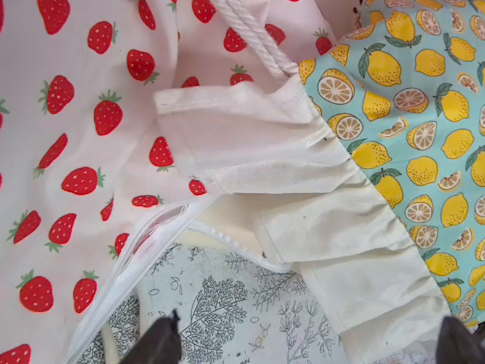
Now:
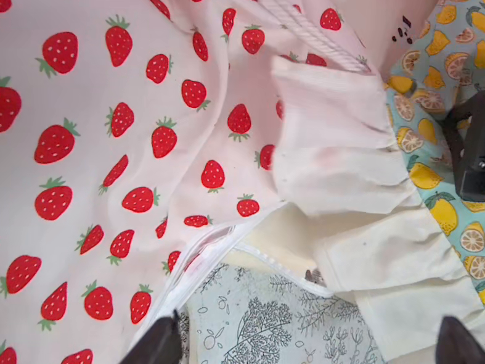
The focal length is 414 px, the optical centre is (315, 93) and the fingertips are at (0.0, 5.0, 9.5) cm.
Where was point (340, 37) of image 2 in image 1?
[300, 9]
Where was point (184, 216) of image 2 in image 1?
[132, 196]
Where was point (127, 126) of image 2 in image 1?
[65, 101]
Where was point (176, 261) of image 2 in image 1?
[124, 244]
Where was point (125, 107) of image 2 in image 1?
[63, 80]
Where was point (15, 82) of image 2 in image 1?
out of view
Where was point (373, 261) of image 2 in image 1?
[314, 233]
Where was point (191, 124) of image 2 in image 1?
[138, 99]
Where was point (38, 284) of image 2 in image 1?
out of view
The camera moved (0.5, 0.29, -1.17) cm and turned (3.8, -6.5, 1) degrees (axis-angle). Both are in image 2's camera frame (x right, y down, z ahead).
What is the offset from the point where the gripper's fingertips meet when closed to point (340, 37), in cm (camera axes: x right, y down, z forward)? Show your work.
Same point in image 1: (300, 9)
Lens distortion: small
Corrected for the turn = (300, 9) rotated by (-3.8, 6.5, -1) degrees = (346, 37)
Shift in x = 346 − 340 = 6 px, too small to triangulate
Depth ≈ 26.1 cm
Right of the camera ≈ 1.6 cm
Down from the camera ≈ -3.3 cm
Offset = (right, down, depth) − fingertips = (1.6, -3.3, 26.1) − (0.0, 5.0, 9.5) = (1.6, -8.3, 16.6) cm
Between the fingers? no
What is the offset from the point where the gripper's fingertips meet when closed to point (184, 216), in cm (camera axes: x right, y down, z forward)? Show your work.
Same point in image 1: (132, 196)
Lens distortion: small
Corrected for the turn = (132, 196) rotated by (-3.8, 6.5, -1) degrees = (185, 223)
Shift in y = 223 − 216 = 7 px, too small to triangulate
Depth ≈ 26.0 cm
Right of the camera ≈ -8.2 cm
Down from the camera ≈ 7.2 cm
Offset = (right, down, depth) − fingertips = (-8.2, 7.2, 26.0) − (0.0, 5.0, 9.5) = (-8.2, 2.2, 16.5) cm
Between the fingers? no
